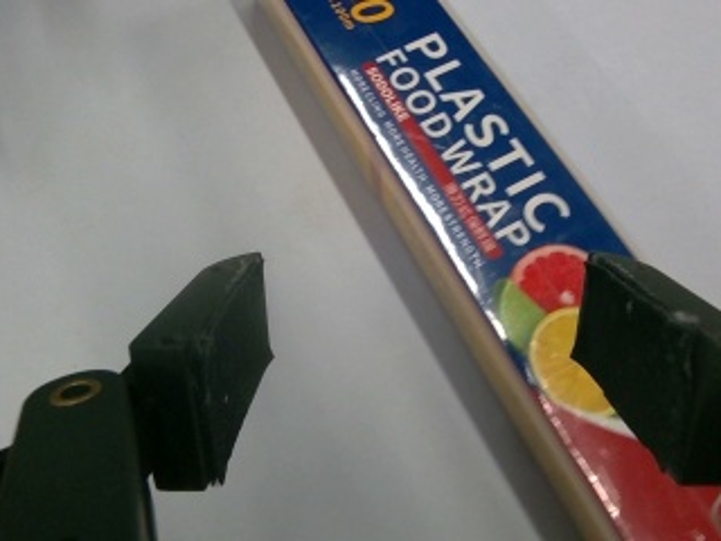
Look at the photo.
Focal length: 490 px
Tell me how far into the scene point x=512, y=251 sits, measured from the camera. around 14.6 centimetres
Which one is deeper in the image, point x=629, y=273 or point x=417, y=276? point x=417, y=276
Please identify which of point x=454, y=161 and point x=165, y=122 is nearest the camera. point x=454, y=161
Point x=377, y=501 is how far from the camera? around 17.0 centimetres
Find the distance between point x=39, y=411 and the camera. around 6.5 centimetres
